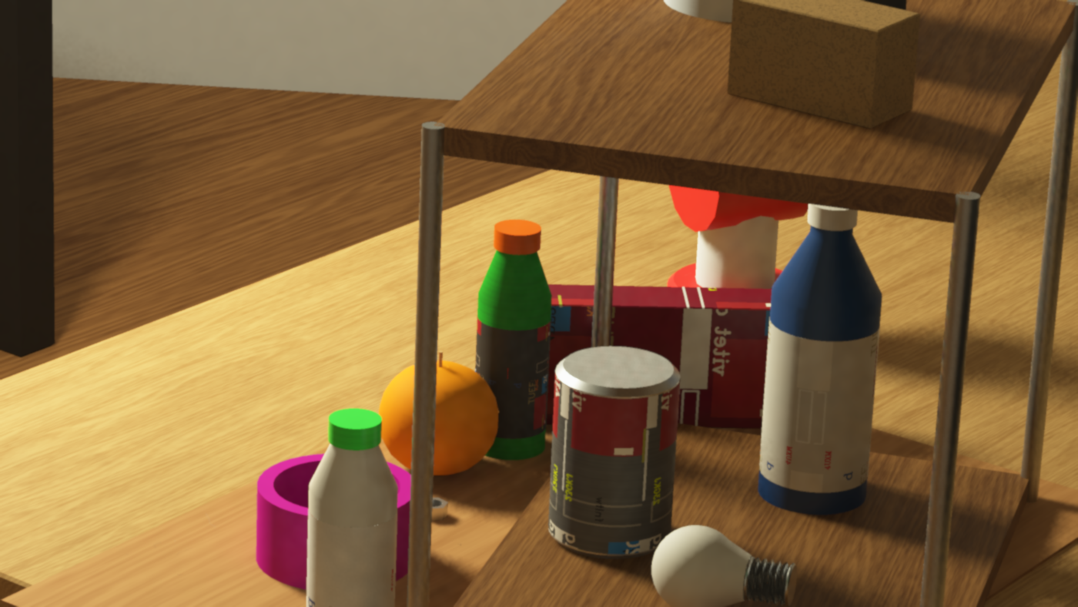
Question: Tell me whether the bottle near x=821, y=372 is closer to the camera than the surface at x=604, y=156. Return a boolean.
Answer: False

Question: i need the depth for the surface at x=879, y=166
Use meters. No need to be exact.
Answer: 1.9m.

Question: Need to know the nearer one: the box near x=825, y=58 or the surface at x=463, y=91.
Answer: The box near x=825, y=58.

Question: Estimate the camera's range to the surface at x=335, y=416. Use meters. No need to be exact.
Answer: 2.0m.

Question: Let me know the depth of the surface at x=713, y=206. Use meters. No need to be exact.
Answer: 2.5m.

